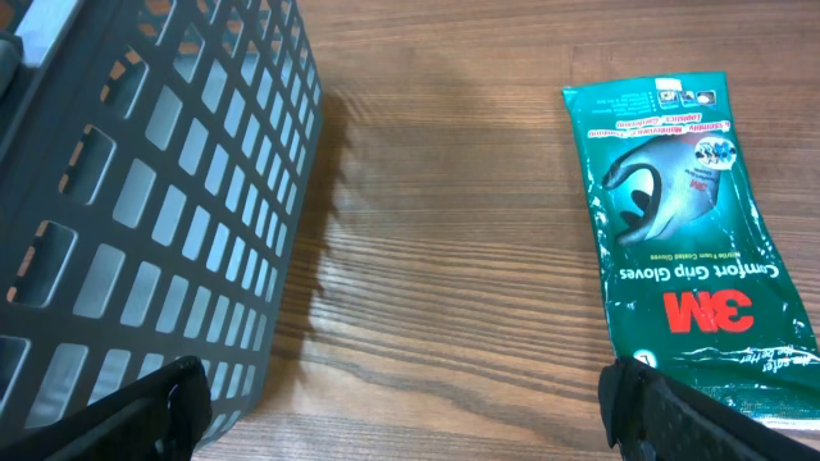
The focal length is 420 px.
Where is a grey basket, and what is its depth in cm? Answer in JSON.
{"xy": [160, 121], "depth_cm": 17.8}
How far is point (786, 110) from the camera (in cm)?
36.7
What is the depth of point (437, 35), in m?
0.456
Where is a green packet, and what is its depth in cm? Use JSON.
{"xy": [707, 318], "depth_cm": 30.1}
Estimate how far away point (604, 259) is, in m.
0.329
